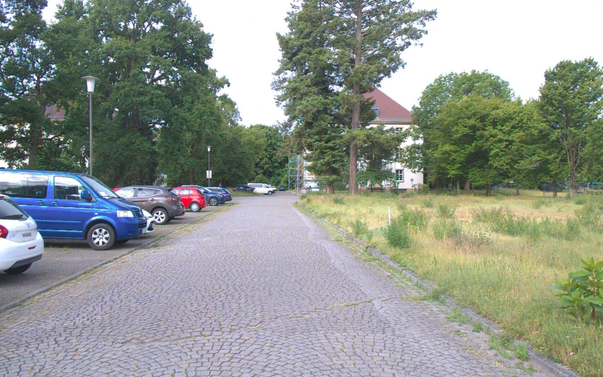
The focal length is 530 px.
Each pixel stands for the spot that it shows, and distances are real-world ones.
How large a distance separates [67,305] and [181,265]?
353cm

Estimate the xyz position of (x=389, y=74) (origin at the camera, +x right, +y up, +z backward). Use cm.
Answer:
(948, 1175, -5725)

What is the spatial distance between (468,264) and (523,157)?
42.8m

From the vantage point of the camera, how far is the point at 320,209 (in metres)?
32.1

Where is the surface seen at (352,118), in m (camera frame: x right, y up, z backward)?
(5.30, 6.93, -55.16)

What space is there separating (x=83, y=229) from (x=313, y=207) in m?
22.2

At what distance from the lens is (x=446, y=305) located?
7.21 meters

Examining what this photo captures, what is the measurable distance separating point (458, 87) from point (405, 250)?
238 ft

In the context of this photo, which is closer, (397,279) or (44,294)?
(44,294)

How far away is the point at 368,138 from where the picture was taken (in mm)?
49714

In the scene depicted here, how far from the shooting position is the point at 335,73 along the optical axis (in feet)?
190

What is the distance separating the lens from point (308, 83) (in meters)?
54.8

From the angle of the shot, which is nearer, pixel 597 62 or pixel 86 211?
pixel 86 211

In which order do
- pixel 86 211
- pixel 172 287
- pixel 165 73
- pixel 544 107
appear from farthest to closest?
1. pixel 165 73
2. pixel 544 107
3. pixel 86 211
4. pixel 172 287

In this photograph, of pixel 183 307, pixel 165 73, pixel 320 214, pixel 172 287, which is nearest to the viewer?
pixel 183 307

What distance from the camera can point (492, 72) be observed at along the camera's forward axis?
77.3 meters

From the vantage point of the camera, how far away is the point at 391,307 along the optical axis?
697cm

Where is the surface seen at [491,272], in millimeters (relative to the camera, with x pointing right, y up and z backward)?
(2835, -1198, -7920)

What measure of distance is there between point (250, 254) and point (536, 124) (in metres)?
38.4

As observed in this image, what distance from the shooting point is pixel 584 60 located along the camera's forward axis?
44.3 metres

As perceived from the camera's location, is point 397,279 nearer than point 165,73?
Yes

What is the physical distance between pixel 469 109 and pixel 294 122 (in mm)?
19498

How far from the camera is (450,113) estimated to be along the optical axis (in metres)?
61.7
